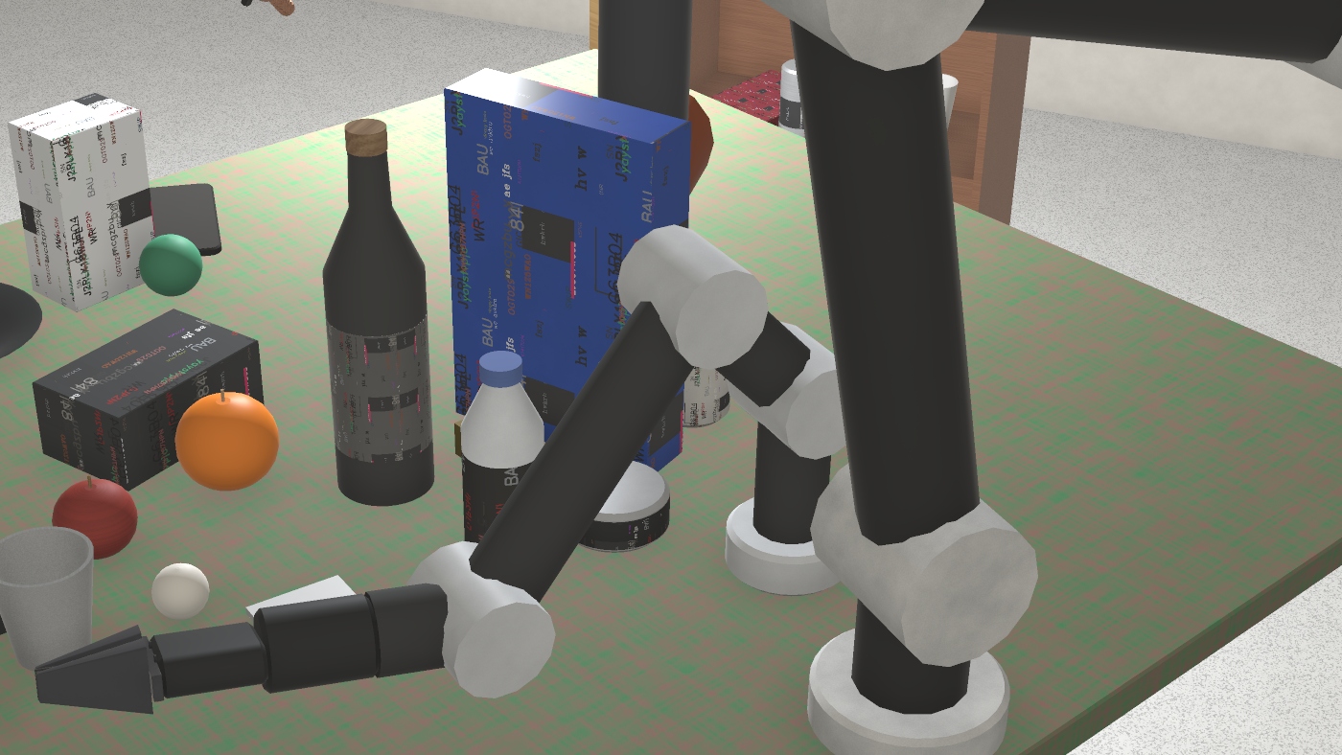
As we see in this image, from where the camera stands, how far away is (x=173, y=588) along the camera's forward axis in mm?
1423

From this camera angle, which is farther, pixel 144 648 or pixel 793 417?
pixel 793 417

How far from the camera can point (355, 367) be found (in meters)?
1.52

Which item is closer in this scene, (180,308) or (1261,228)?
(180,308)

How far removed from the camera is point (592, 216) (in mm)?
1531

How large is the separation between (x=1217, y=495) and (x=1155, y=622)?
189mm

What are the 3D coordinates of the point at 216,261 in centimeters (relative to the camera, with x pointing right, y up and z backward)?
(-43.3, 11.1, -193.8)

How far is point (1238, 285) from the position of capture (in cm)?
339.8

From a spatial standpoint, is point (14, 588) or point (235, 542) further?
point (235, 542)

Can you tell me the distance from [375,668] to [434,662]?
38 mm

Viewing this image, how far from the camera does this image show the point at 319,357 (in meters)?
1.78

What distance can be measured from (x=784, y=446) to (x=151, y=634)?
1.524 ft

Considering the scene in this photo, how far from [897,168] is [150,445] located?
29.31 inches

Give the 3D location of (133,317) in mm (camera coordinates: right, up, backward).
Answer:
(-484, 54, -1837)

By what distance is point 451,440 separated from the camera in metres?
1.67

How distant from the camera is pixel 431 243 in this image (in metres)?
1.98

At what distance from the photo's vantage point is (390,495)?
1.57 meters
